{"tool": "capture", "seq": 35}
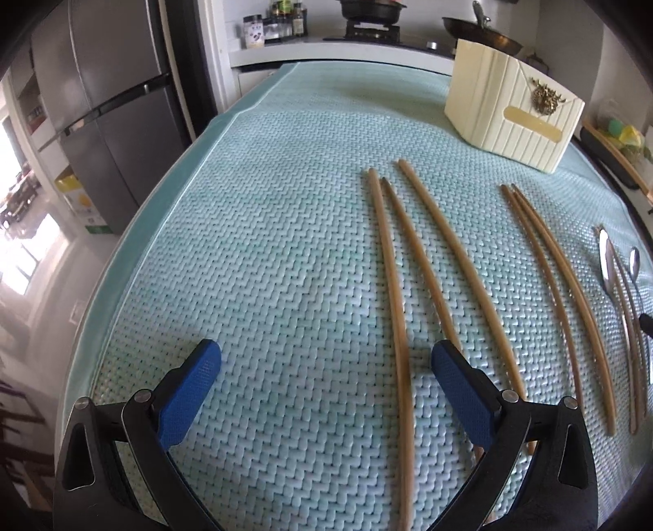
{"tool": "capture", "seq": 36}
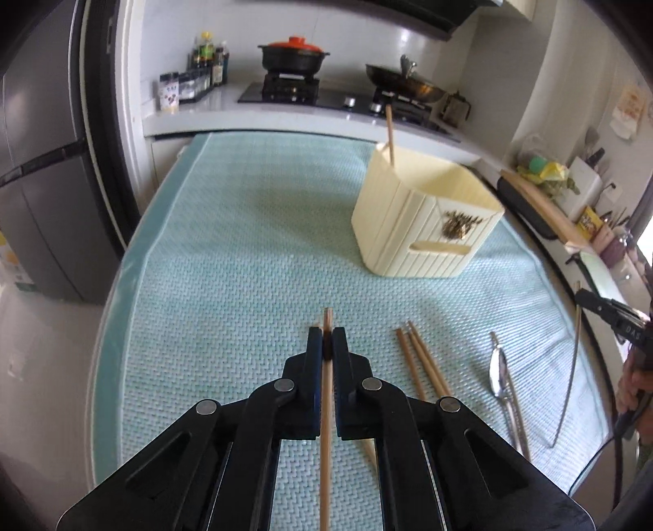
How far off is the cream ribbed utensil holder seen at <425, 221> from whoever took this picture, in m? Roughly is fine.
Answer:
0.24 meters.
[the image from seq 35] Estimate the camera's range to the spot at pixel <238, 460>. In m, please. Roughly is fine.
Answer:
0.08 meters.
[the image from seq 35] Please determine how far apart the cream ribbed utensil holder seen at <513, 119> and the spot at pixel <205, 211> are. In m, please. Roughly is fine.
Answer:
0.32 meters.
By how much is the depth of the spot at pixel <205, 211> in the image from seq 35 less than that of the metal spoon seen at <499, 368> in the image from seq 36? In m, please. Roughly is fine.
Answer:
0.06 meters.
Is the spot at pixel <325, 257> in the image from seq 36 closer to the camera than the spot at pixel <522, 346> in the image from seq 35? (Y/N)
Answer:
N.
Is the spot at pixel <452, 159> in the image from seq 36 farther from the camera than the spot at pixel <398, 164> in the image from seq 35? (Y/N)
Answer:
Y.
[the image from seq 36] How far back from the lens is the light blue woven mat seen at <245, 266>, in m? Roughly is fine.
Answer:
0.28 meters.
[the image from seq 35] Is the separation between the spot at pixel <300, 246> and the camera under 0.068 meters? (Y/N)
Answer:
N.
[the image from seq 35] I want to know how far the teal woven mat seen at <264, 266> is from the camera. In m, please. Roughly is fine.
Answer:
0.14 meters.
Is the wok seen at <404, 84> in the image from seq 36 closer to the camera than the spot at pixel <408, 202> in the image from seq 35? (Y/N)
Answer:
N.
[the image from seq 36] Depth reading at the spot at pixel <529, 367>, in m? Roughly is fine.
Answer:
0.25 meters.
